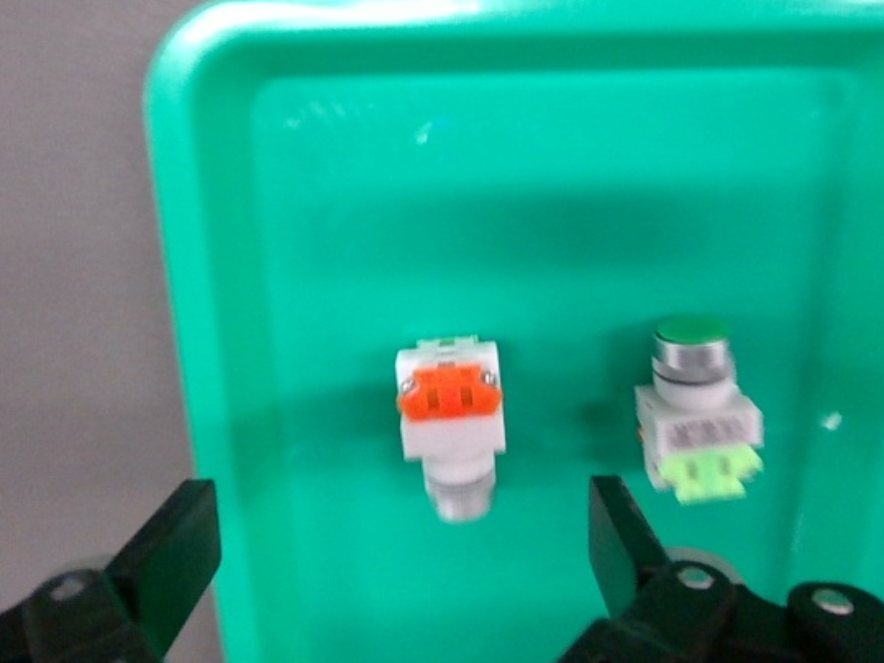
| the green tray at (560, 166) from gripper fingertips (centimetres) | 13.2 |
